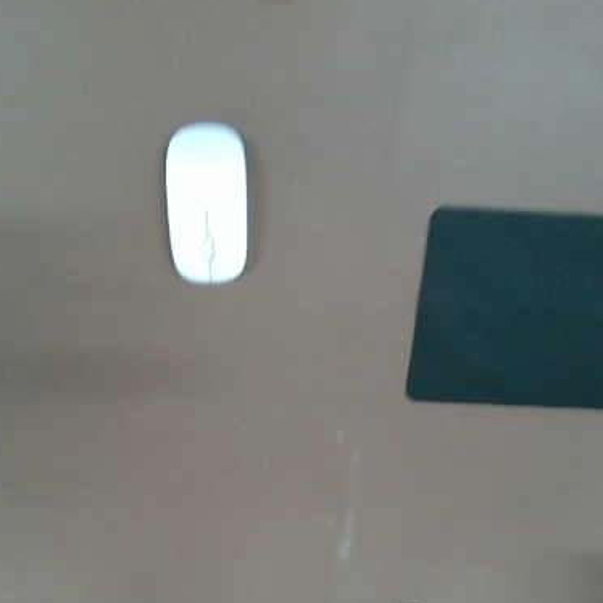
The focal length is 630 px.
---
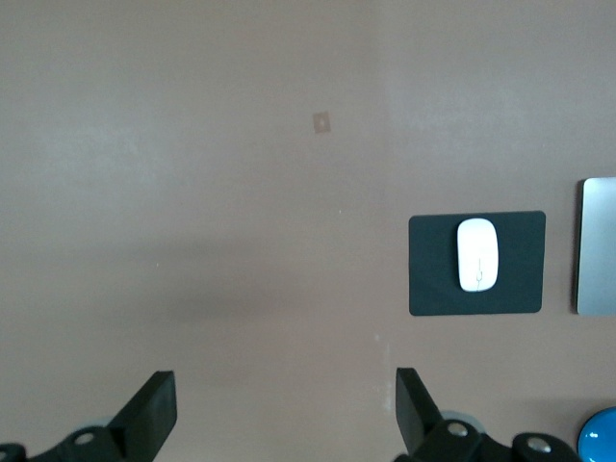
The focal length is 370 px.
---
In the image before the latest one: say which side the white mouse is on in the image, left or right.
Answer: left
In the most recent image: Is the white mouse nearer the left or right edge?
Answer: right
